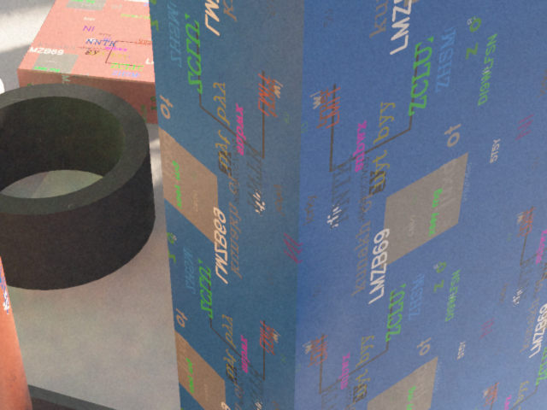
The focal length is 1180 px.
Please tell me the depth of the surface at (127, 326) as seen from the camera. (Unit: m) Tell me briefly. Maybe 0.534 metres.
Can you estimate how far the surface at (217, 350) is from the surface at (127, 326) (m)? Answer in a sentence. It comes to 0.224 metres.
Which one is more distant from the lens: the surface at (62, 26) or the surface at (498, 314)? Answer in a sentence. The more distant is the surface at (62, 26).
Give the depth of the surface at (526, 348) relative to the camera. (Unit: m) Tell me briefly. Approximately 0.367 metres.
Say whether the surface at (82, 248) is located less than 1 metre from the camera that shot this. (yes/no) yes
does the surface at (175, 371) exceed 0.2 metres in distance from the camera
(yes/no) yes
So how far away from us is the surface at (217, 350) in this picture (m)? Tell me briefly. 0.317 metres, roughly.
